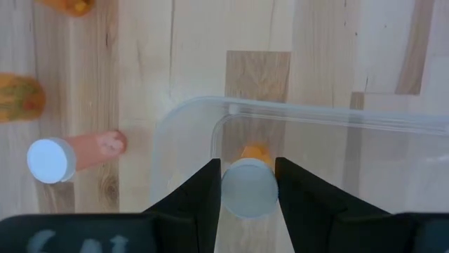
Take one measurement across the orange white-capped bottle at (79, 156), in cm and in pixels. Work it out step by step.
Real span ~ 6.3 cm
Edge pixels: (27, 163), (123, 152)
Span in pixels = sqrt((123 - 27)**2 + (163 - 152)**2) = 97 px
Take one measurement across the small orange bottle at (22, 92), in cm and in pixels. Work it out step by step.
Real span ~ 3.5 cm
Edge pixels: (22, 76), (22, 119)
Span in pixels = 119 - 76 = 43 px
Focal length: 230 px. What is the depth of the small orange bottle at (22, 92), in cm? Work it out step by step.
Distance = focal length * real span / span in pixels = 230 * 3.5 / 43 = 18.7 cm
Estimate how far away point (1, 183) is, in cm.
21.2
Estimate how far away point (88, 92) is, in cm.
18.9
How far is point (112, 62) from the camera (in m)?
0.182
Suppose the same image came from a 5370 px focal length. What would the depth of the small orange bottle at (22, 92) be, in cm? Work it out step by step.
Distance = focal length * real span / span in pixels = 5370 * 3.5 / 43 = 437.1 cm
